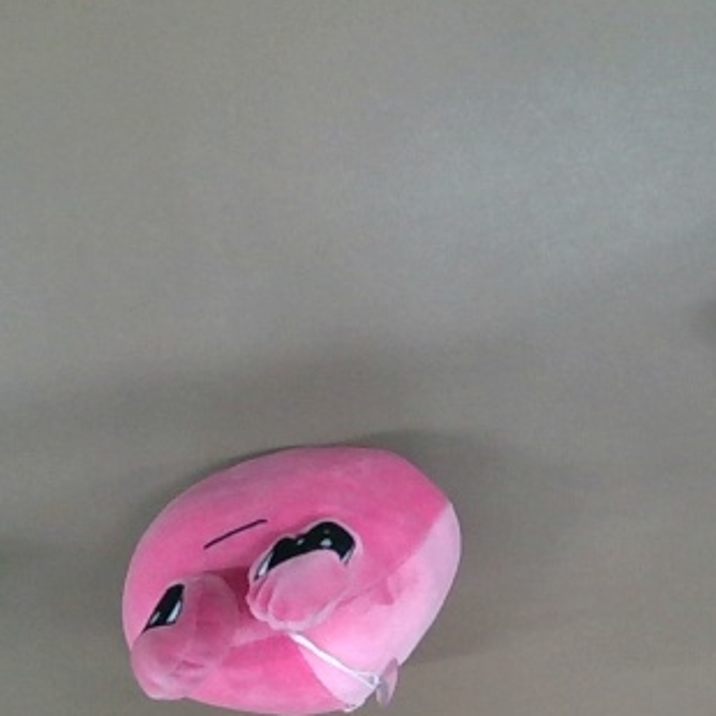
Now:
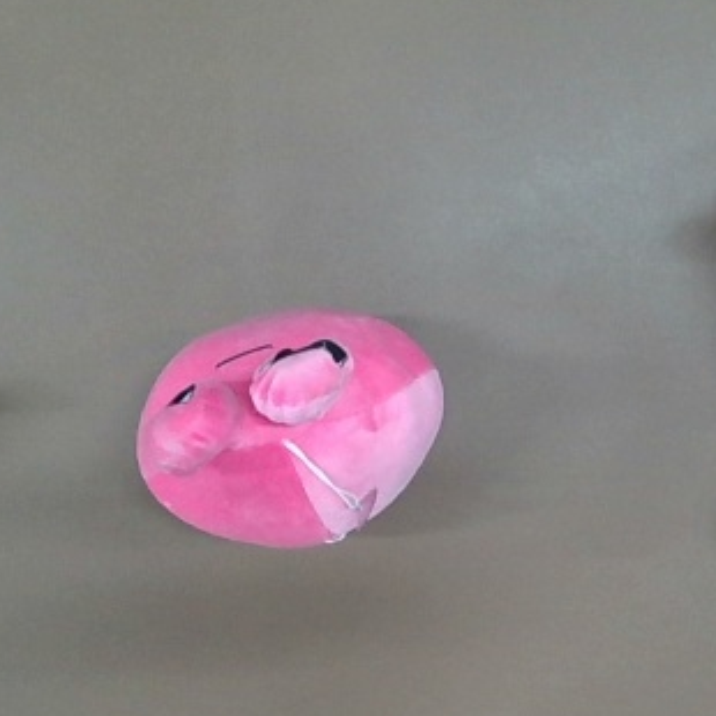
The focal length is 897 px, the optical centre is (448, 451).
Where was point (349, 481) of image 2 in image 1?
[366, 661]
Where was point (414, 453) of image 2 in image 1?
[434, 606]
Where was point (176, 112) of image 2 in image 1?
[129, 225]
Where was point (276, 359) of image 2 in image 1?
[274, 555]
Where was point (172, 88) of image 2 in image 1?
[121, 199]
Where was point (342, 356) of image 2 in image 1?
[349, 545]
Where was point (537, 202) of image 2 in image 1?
[544, 293]
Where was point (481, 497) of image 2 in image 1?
[506, 617]
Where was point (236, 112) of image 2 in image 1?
[197, 219]
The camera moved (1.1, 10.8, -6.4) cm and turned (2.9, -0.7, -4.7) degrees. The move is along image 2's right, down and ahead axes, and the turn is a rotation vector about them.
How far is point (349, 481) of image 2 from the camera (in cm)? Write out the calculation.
Match in image 1: (366, 661)
Lens distortion: small
Corrected for the turn = (366, 661) rotated by (-2.9, 0.7, 4.7) degrees = (357, 702)
Shift in y = 702 - 481 = 221 px
Pixels from centre = 702 - 451 = 251 px
Depth = (focal length * move down - pixels from centre * move ahead) / shift = (897 * 10.8 - 251 * (-6.4)) / 221 = (9687.6 - (-1606.4)) / 221 = 11294 / 221 = 51.1 cm
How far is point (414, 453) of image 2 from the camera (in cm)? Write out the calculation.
Match in image 1: (434, 606)
Lens distortion: small
Corrected for the turn = (434, 606) rotated by (-2.9, 0.7, 4.7) degrees = (430, 652)
Shift in y = 652 - 453 = 199 px
Pixels from centre = 652 - 451 = 201 px
Depth = (focal length * move down - pixels from centre * move ahead) / shift = (897 * 10.8 - 201 * (-6.4)) / 199 = (9687.6 - (-1286.4)) / 199 = 10974 / 199 = 55.1 cm
